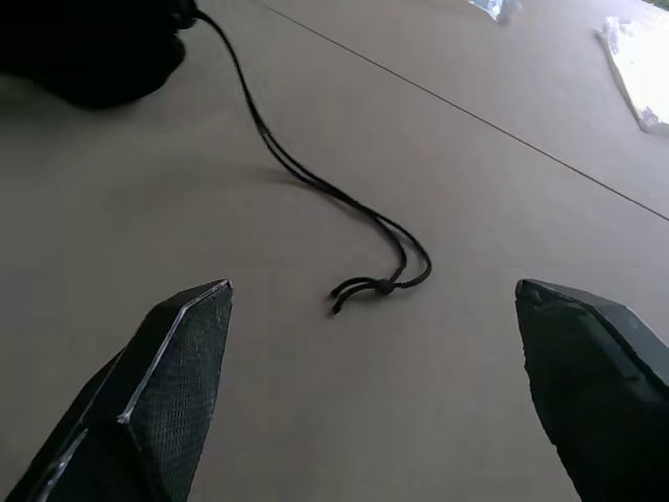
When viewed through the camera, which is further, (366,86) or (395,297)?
(366,86)

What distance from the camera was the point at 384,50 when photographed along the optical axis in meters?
0.33

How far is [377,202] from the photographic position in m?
0.23

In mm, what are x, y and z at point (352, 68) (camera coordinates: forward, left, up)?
(307, -18, 137)

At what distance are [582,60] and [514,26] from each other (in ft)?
0.23

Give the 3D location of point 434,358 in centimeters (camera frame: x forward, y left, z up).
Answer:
(17.8, -4.6, -4.6)

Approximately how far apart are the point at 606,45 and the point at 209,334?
49.4 centimetres

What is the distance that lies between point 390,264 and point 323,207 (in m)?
0.05

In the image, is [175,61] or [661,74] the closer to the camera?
[175,61]

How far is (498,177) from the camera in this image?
0.27 metres

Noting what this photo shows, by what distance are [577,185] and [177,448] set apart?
0.969 ft

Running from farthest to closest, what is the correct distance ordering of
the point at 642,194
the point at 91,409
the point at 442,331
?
the point at 642,194
the point at 442,331
the point at 91,409

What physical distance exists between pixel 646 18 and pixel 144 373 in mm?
623

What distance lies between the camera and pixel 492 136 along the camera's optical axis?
29.1cm

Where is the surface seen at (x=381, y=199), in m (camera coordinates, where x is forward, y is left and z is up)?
(0.234, -0.030, 0.030)

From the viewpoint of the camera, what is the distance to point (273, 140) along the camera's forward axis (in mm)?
245

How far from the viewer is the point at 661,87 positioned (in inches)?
14.69

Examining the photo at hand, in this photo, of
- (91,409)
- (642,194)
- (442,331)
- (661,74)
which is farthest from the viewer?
(661,74)

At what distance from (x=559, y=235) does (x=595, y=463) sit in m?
0.21

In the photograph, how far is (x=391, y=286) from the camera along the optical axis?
7.94 inches

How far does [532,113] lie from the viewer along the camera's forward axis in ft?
1.04

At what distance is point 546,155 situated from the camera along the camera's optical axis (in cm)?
29.2
